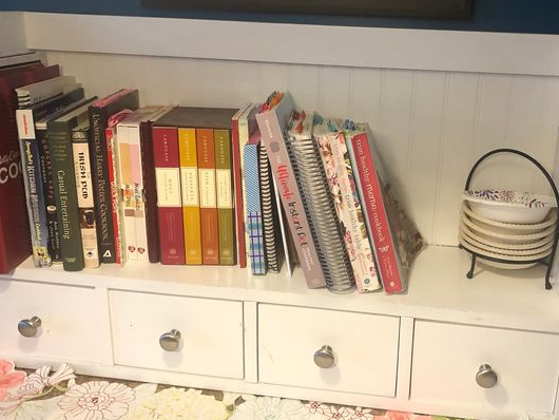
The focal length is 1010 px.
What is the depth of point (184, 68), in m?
1.590
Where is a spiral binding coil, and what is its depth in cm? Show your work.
Position in the image: (322, 215)
Opposite edges: (300, 139), (344, 291)
Size in the image = √((344 - 300)² + (291 - 139)²) = 158 px
Real size ≈ 22.0 cm
Depth = focal length · real size / size in the image = 1010 · 22.0 / 158 = 140.6 cm
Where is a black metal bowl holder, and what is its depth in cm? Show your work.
Position in the image: (557, 223)
Opposite edges: (512, 148), (545, 288)
Size in the image = √((545 - 512)² + (288 - 148)²) = 144 px
Real size ≈ 21.1 cm
Depth = focal length · real size / size in the image = 1010 · 21.1 / 144 = 148.0 cm
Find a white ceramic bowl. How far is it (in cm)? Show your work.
Position in the image: (503, 232)
Opposite edges: (461, 225), (552, 235)
Size in the image = √((552 - 461)² + (235 - 225)²) = 92 px
Real size ≈ 13.1 cm
Depth = focal length · real size / size in the image = 1010 · 13.1 / 92 = 143.8 cm
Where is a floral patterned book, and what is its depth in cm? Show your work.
Position in the image: (347, 198)
Opposite edges: (320, 116), (368, 289)
Size in the image = √((368 - 320)² + (289 - 116)²) = 180 px
Real size ≈ 24.9 cm
Depth = focal length · real size / size in the image = 1010 · 24.9 / 180 = 139.7 cm
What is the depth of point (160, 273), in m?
1.465
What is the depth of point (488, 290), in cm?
143.8
